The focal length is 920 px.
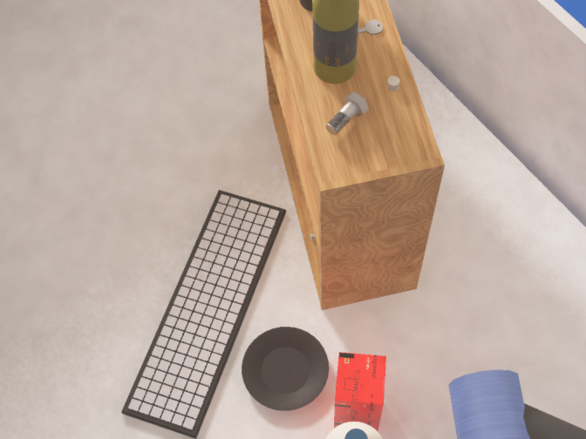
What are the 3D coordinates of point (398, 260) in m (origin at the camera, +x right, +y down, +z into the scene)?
(0.169, 0.065, 1.468)

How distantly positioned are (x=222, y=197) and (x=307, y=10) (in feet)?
1.47

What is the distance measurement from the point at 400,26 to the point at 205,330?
0.74 metres

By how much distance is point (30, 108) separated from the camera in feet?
5.89

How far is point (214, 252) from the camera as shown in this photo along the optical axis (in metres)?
1.63

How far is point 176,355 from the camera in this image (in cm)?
153.9

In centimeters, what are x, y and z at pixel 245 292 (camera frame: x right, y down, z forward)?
(-8.1, 12.5, 158.7)

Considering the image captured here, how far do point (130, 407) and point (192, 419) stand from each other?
10.3 cm

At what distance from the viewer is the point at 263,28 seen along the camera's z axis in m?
1.56

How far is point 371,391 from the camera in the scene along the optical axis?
131.4cm

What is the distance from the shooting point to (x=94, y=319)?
159.2 cm

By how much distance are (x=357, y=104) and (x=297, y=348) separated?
49.5 centimetres

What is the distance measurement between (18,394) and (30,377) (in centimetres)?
3.2

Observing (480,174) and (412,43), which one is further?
(412,43)

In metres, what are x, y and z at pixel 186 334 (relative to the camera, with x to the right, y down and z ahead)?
(-0.179, 0.192, 1.556)

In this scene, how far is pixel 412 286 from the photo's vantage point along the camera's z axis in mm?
1582

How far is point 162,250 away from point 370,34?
0.57 meters

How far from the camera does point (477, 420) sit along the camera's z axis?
1.03 meters

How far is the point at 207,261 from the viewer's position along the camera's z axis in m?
1.62
